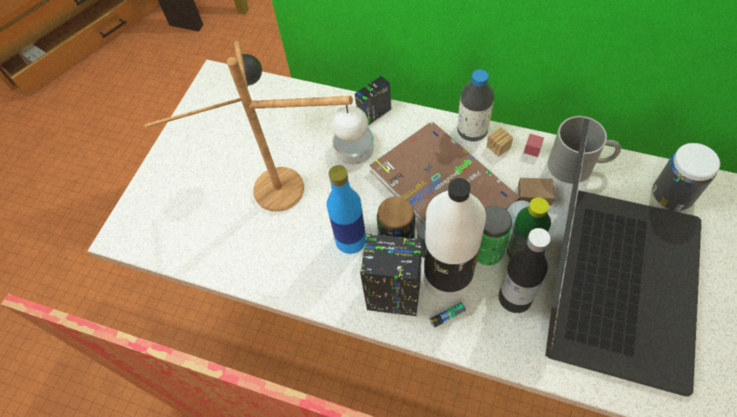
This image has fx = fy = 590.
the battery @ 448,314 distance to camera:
102 cm
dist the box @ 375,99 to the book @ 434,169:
19 cm
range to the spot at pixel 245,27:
249 cm
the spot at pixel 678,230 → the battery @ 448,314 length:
46 cm
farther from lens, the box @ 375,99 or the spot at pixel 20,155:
the spot at pixel 20,155
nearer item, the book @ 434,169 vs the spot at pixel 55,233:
the book @ 434,169
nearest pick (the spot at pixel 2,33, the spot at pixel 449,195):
the spot at pixel 449,195
